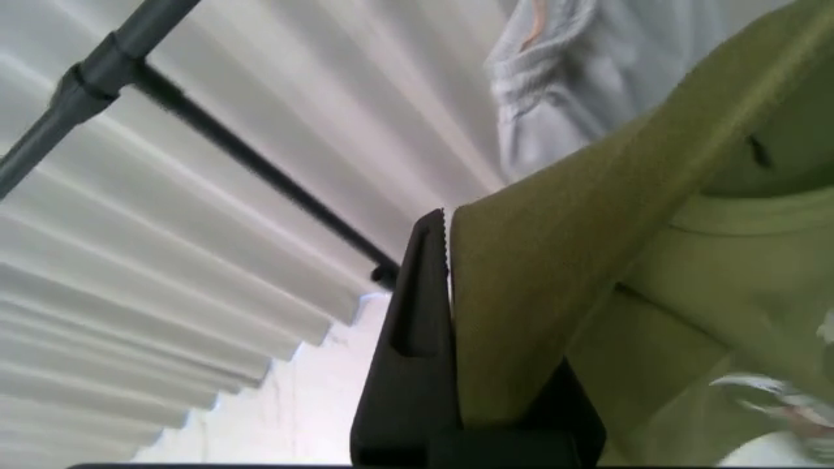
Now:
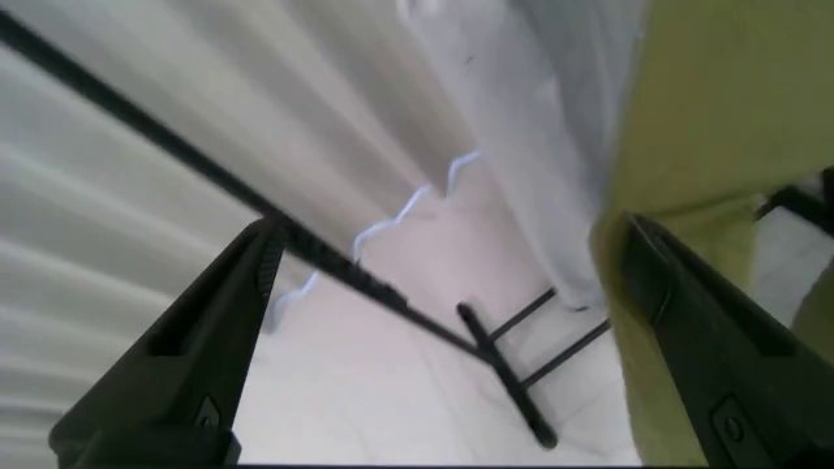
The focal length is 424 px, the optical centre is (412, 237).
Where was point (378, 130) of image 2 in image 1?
[473, 151]
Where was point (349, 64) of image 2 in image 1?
[453, 91]
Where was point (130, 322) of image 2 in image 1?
[240, 294]
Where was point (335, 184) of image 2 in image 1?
[426, 195]
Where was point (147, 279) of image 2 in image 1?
[258, 261]
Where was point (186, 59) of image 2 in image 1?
[312, 83]
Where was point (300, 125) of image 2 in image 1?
[401, 142]
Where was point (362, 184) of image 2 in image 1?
[452, 197]
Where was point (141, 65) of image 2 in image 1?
[275, 87]
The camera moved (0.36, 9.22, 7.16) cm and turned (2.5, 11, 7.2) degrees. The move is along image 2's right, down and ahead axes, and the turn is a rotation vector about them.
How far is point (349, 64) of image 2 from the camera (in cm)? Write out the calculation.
Match in image 1: (453, 91)
Lens distortion: small
Without the rotation = (453, 91) rotated by (-2.5, -11, -7.2) degrees = (354, 112)
Shift in y = 112 - 64 = 48 px
Pixels from centre = 112 - 237 = -125 px
Depth = (focal length · move down - pixels from centre · move ahead) / shift = (424 · 9.22 - (-125) · 7.16) / 48 = (3909.28 - (-895)) / 48 = 4804.28 / 48 = 100.1 cm
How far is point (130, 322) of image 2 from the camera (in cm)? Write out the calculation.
Match in image 1: (240, 294)
Lens distortion: small
Without the rotation = (240, 294) rotated by (-2.5, -11, -7.2) degrees = (145, 349)
Shift in y = 349 - 322 = 27 px
Pixels from centre = 349 - 237 = 112 px
Depth = (focal length · move down - pixels from centre · move ahead) / shift = (424 · 9.22 - 112 · 7.16) / 27 = (3909.28 - 801.92) / 27 = 3107.36 / 27 = 115.1 cm
